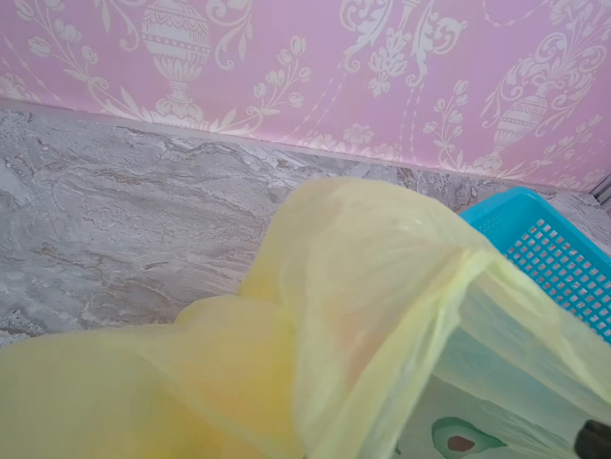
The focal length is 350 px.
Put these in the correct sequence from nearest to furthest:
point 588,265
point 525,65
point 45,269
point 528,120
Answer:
point 45,269, point 588,265, point 525,65, point 528,120

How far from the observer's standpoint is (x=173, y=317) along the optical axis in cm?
36.2

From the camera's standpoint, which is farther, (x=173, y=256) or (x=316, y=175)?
(x=316, y=175)

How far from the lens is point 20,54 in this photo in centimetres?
47.5

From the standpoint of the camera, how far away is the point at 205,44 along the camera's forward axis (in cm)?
47.7

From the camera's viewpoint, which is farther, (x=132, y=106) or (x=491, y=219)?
(x=132, y=106)

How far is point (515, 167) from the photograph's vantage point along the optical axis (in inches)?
26.73

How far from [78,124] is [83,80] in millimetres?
58

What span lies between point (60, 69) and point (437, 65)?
1.680 feet

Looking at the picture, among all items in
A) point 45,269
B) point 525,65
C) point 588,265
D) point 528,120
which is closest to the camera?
point 45,269

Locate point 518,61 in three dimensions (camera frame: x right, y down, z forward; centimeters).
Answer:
(32.5, -23.7, 51.6)

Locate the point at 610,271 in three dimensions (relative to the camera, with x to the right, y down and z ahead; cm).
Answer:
(38.3, 4.9, 41.2)

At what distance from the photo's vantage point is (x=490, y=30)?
481mm

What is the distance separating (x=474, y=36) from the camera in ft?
1.60

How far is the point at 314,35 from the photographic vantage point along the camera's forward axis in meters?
0.47

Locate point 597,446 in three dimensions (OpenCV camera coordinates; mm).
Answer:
(125, 86, 139)

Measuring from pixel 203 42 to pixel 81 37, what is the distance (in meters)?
0.14

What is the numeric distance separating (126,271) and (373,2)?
1.367 feet

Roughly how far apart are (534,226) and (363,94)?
305mm

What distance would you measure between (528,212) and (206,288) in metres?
0.43

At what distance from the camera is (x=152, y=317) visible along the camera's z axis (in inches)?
14.10

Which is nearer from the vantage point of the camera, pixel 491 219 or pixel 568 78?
pixel 491 219

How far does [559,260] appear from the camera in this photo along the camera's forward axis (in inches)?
17.83
